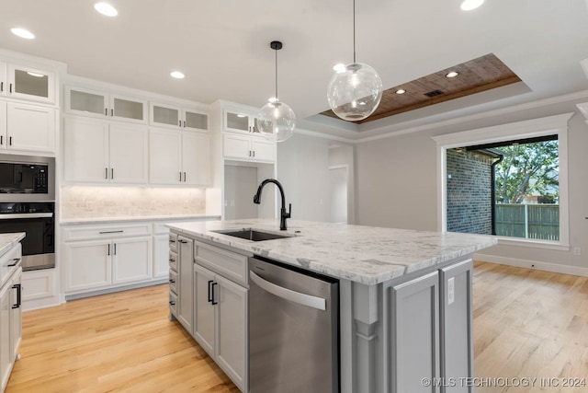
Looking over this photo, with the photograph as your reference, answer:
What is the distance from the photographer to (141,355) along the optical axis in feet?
7.17

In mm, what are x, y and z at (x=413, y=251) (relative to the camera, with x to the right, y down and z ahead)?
(535, 246, 1302)

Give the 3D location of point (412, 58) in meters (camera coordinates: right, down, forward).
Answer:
(1.29, -1.49, 3.15)

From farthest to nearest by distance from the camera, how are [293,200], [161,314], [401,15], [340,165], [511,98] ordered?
[340,165]
[293,200]
[511,98]
[161,314]
[401,15]

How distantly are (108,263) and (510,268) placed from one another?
5805mm

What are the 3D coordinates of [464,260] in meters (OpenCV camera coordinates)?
(0.88, 0.33, 1.51)

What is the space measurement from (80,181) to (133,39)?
6.27 ft

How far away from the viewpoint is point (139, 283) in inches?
149

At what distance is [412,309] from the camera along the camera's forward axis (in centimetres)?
116

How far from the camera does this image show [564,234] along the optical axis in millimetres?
4316

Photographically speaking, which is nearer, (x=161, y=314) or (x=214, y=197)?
(x=161, y=314)

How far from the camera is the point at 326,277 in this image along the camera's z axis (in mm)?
1146

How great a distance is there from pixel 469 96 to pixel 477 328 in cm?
368

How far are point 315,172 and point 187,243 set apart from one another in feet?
14.5

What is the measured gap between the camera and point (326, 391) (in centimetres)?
111

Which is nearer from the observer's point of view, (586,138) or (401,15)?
(401,15)

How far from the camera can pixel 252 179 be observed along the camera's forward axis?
5469 millimetres

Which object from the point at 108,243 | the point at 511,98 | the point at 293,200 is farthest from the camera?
the point at 293,200

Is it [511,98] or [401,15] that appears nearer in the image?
[401,15]

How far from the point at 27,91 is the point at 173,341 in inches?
118

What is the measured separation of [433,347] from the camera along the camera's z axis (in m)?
1.26

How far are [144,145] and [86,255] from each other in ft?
5.12

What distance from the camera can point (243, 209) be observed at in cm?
543
